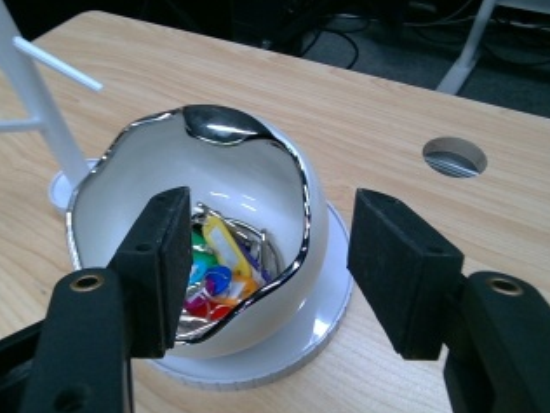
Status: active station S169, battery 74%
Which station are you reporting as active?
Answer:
Station S169
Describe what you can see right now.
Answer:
Between my black gripper fingers is a white bowl with a wavy silver rim, holding small colourful items, on a wooden table beside a white stand.
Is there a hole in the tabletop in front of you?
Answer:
Yes, there is.
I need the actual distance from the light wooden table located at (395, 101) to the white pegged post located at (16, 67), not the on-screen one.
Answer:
31.8 centimeters.
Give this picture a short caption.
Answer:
A silver-rimmed bowl of colourful bits sits within a gripper's view.
